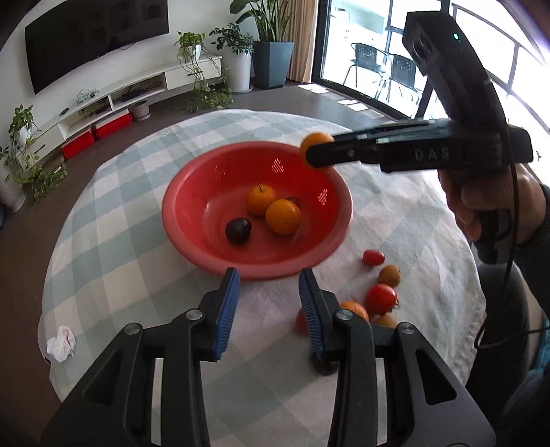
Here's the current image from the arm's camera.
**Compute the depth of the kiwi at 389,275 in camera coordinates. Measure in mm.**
Somewhere near 194 millimetres.

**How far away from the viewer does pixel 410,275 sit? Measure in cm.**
Maybe 21.3 centimetres.

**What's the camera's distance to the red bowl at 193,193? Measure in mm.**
240 millimetres or so.

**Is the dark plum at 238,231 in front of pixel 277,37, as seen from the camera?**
yes

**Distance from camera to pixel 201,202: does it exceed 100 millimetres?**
yes

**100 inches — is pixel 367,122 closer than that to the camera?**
yes

